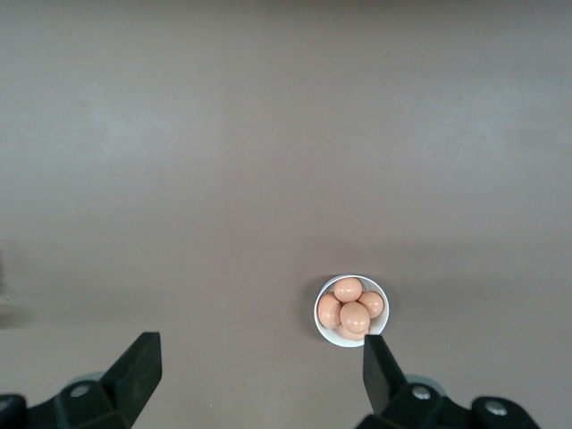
What displacement of the white bowl seen at (378, 323), in camera-frame left/right, up/down and forward/back, would make it coincide with the orange-brown egg seen at (328, 306)?
A) right by 3.2 inches; up by 1.2 inches; back by 0.2 inches
B) left by 3.2 inches; up by 1.2 inches; back by 0.2 inches
C) right by 3.2 inches; down by 1.2 inches; back by 0.2 inches
D) left by 3.2 inches; down by 1.2 inches; back by 0.2 inches
B
Is the orange-brown egg thinner than 3 inches across?
A) No
B) Yes
B
